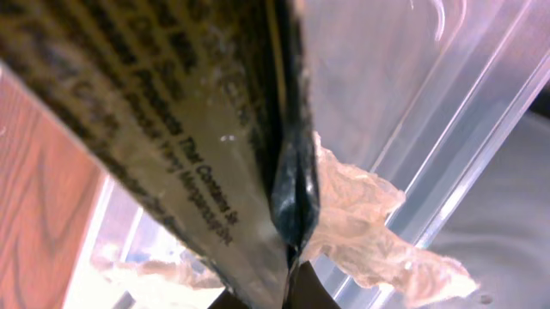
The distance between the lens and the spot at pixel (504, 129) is 0.18 meters.
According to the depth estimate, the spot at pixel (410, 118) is 0.19 meters from the camera.
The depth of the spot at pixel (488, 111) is 0.18 meters.
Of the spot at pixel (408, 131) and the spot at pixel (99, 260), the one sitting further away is the spot at pixel (99, 260).
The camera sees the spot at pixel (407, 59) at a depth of 0.19 meters.
